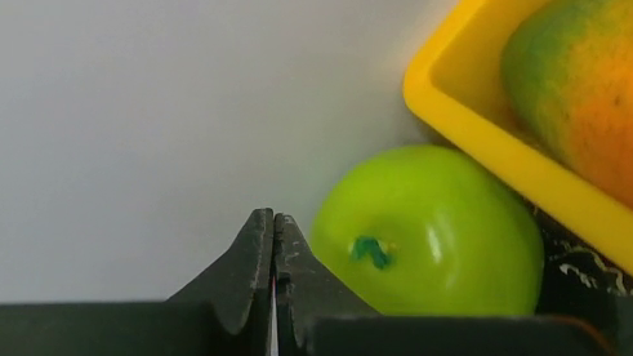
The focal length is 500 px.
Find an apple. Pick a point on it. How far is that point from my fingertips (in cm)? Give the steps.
Where the fingertips would meet: pixel (276, 230), depth ≈ 14.9 cm
Apple: pixel (426, 236), depth ≈ 14.6 cm
Ahead = object depth − fingertip depth = 14.6 − 14.9 = -0.3 cm
Right of the fingertips ≈ 4.4 cm
Down from the fingertips ≈ 0.2 cm
Straight-line distance = √(ahead² + right² + down²) = √((-0.3)² + 4.4² + 0.2²) = 4.4 cm
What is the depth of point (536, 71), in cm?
13.8
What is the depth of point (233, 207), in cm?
20.2
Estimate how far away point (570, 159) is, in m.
0.13
